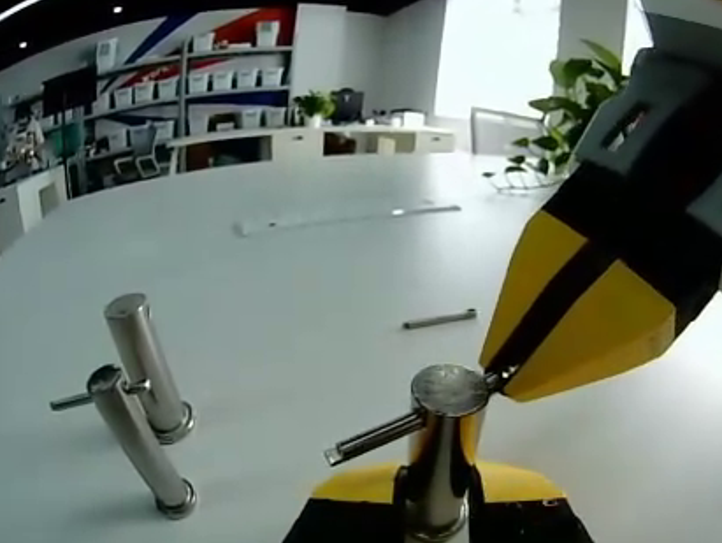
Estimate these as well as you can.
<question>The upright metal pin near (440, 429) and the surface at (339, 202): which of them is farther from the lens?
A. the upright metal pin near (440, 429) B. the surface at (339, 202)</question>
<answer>B</answer>
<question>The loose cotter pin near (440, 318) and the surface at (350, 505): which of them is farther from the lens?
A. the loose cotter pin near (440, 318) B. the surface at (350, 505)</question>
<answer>A</answer>
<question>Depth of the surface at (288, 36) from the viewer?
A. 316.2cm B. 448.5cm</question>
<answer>B</answer>
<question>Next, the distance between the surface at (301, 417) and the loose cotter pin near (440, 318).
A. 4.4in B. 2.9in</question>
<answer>A</answer>
